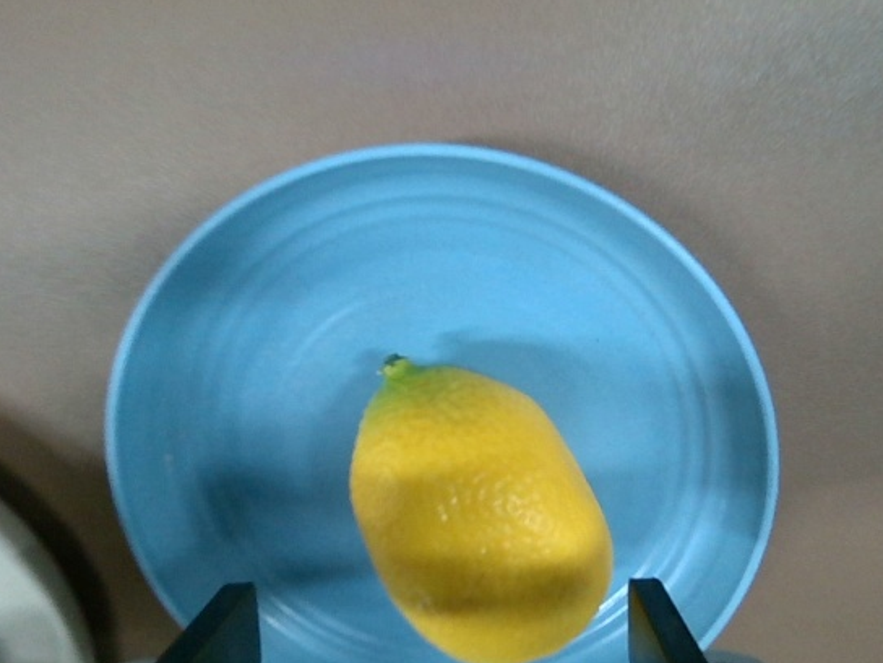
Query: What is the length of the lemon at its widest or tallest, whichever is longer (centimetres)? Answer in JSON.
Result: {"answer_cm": 9.1}
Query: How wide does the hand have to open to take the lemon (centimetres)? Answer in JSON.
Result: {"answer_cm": 5.9}
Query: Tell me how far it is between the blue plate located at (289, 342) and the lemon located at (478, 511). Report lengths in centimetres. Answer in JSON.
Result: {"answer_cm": 8.7}
